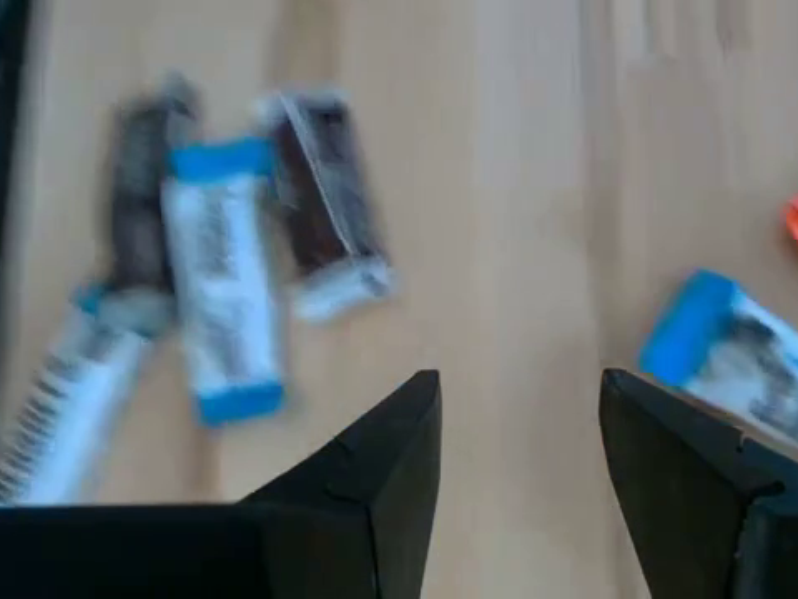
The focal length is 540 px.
the dark brown candy bar at pixel (321, 190) physical width - 0.03 m
the dark brown candy bar at pixel (321, 190) real-world length - 0.08 m
